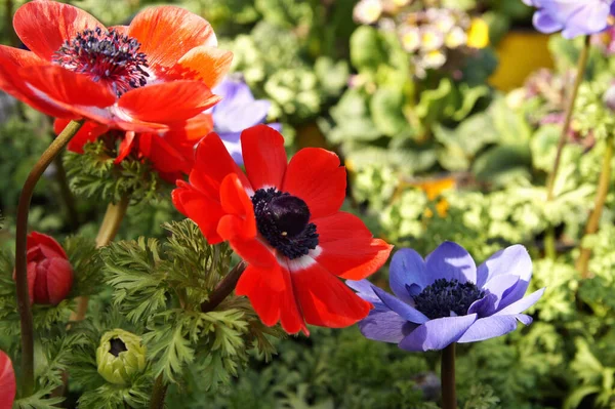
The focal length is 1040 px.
How far does the purple anemone flower at <449, 297> extend at its longest? Answer in m. Round it. Tell me briefly. -> The maximum extent of the purple anemone flower at <449, 297> is roughly 0.07 meters.
Can you tell how far the thick flower stem at <22, 252> is from the camera? Answer in m. Round it. Tell me briefly. -> The z-distance from the camera to the thick flower stem at <22, 252> is 0.36 meters.
